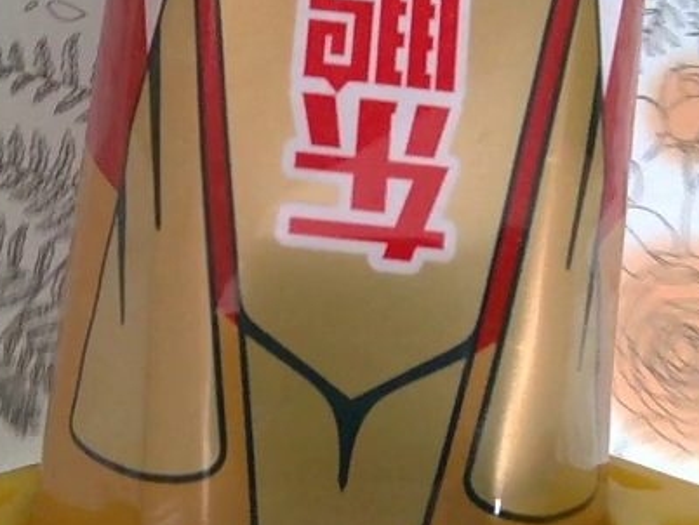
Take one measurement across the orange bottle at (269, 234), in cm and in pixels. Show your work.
Actual span ≈ 5.5 cm
Edge pixels: (76, 220), (617, 261)
Span in pixels = √((617 − 76)² + (261 − 220)²) = 543 px
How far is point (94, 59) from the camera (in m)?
0.145
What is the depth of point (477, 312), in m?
0.062
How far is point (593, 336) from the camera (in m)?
0.066
